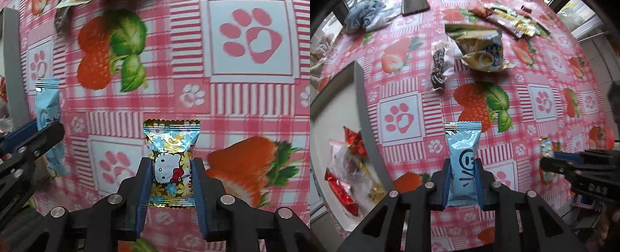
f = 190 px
The distance between the lens and the Hello Kitty candy at 172,165 is eleven centimetres.
The distance between the lens and the surface at 135,202 is eight centimetres.
The distance between the lens and the surface at 291,110 is twelve centimetres.
The distance between the lens and the surface at 189,203 is twelve centimetres.
The distance between the lens and the surface at 103,154 is twenty centimetres.
The distance between the lens and the surface at 145,11 is fifteen centimetres.
From the viewpoint of this photo, the surface at 187,125 is twelve centimetres away.
